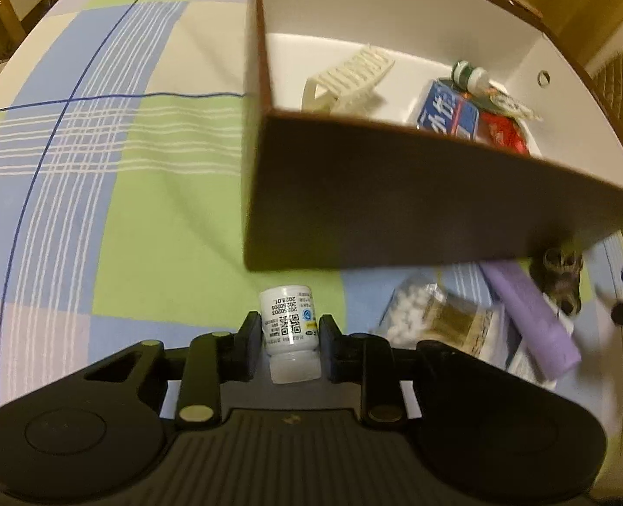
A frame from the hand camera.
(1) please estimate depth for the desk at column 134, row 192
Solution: The camera is 17.8 cm from the desk at column 134, row 192.
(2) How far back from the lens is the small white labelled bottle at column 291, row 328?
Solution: Estimated at 13.7 cm.
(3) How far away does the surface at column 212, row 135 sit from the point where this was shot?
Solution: 20.6 cm from the camera.
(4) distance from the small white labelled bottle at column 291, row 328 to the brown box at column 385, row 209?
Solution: Around 6.4 cm, point to point.
